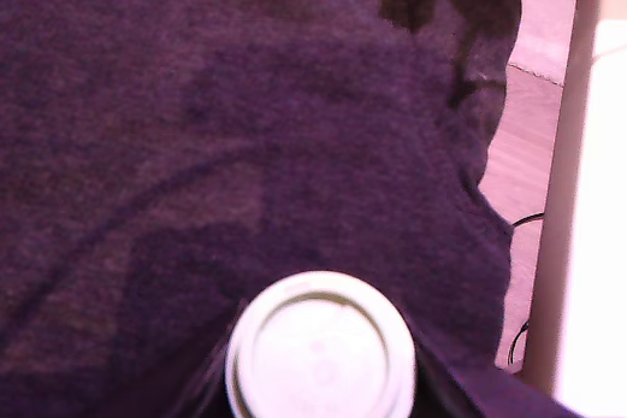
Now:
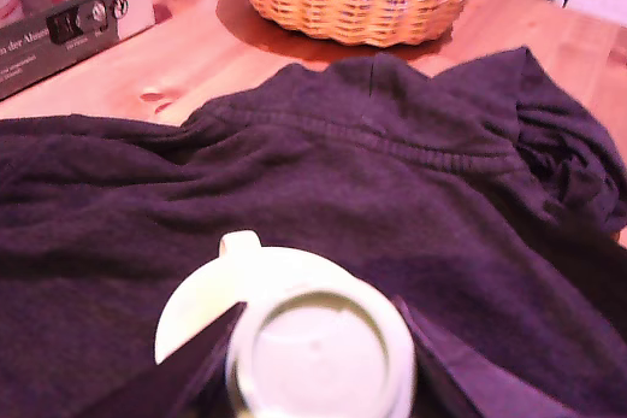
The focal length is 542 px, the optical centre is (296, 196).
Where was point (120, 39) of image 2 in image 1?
out of view
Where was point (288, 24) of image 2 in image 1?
out of view
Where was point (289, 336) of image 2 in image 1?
moved
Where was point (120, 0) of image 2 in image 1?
out of view
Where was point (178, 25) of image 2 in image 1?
out of view
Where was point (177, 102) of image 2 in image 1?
out of view
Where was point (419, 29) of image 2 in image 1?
out of view
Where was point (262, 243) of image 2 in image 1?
out of view
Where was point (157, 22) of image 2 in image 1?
out of view
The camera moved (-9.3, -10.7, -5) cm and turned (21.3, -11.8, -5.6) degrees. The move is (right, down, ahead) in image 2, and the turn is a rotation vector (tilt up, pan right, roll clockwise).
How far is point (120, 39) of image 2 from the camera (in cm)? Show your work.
In image 1: out of view, so can't triangulate
Estimated depth ≈ 48.0 cm
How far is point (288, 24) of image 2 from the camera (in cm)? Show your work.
In image 1: out of view, so can't triangulate
Estimated depth ≈ 49.9 cm
